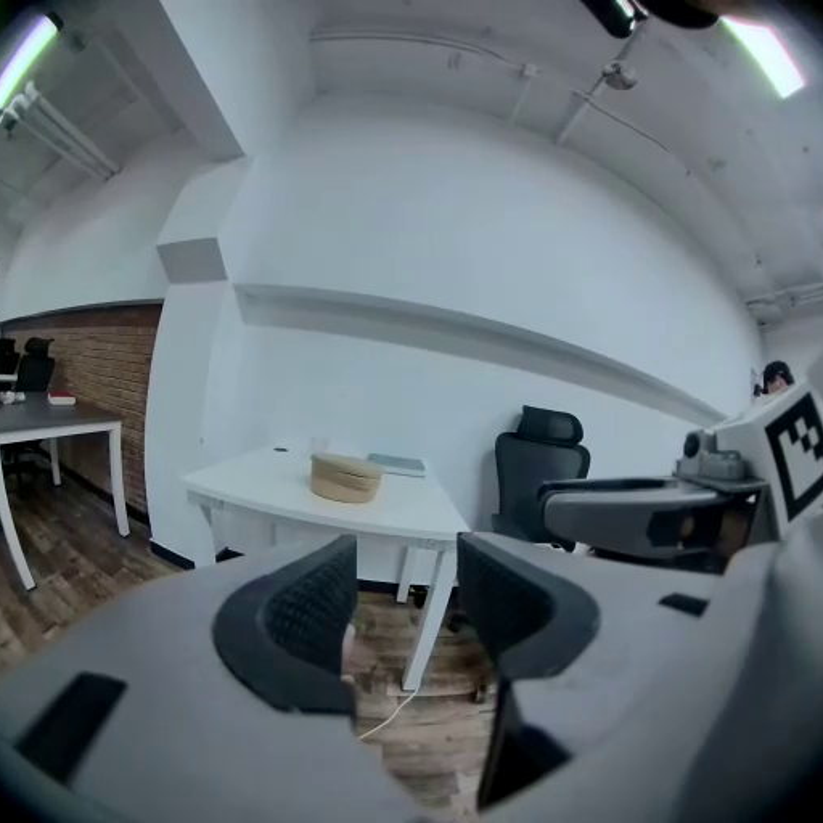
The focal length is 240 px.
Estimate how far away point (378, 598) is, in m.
1.103
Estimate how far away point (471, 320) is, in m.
1.033
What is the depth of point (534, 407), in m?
1.095
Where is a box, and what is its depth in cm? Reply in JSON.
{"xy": [346, 478], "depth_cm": 62.4}
